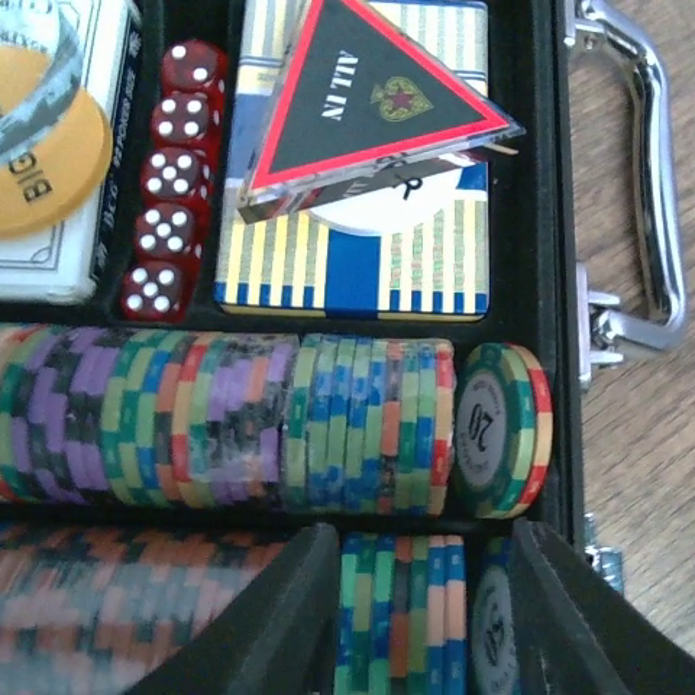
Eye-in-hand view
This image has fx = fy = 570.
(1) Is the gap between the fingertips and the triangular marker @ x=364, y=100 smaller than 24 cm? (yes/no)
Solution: yes
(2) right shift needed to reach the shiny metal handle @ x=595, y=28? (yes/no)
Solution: yes
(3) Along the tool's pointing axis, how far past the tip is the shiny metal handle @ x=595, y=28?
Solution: about 0.110 m
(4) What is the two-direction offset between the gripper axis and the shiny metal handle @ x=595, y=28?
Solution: 0.048 m right and 0.088 m up
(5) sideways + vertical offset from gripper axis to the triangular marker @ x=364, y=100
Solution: 0.014 m left and 0.069 m up
